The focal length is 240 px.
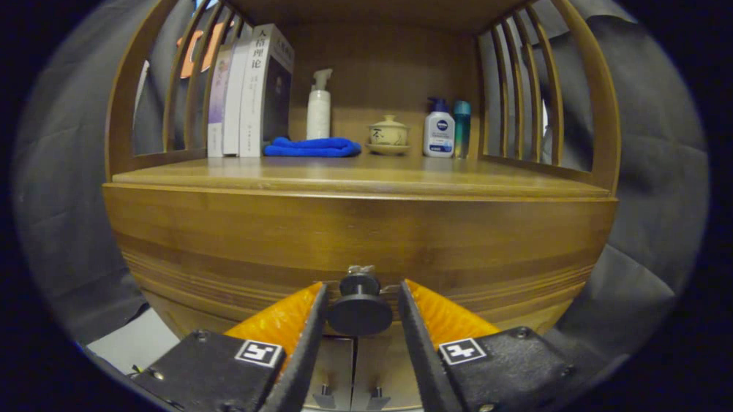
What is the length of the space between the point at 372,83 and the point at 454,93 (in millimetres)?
221

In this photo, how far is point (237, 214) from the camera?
0.426 ft

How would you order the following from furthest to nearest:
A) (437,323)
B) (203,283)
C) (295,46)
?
(295,46) → (203,283) → (437,323)

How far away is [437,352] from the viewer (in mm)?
70

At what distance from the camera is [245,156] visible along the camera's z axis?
14.41 inches

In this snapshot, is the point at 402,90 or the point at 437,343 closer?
the point at 437,343

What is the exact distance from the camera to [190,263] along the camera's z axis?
0.147m

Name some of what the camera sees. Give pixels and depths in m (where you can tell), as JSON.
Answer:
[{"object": "countertop", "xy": [474, 177]}, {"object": "white pump bottle", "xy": [318, 108]}, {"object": "lidded ceramic cup", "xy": [388, 134]}, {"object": "folded blue cloth", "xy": [312, 147], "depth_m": 0.402}, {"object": "white lotion bottle", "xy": [438, 132]}]

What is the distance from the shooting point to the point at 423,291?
0.429 ft

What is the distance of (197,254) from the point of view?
144mm

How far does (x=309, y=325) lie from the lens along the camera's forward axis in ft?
0.318

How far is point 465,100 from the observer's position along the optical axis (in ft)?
1.727

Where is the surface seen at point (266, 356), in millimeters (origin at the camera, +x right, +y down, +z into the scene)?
(-35, 62, 61)

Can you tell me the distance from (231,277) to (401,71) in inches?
24.38

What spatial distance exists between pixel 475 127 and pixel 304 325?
0.619 meters

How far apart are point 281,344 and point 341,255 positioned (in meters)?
0.072

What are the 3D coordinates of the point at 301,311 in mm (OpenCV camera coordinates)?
(-34, 65, 110)

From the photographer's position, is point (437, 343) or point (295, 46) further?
point (295, 46)
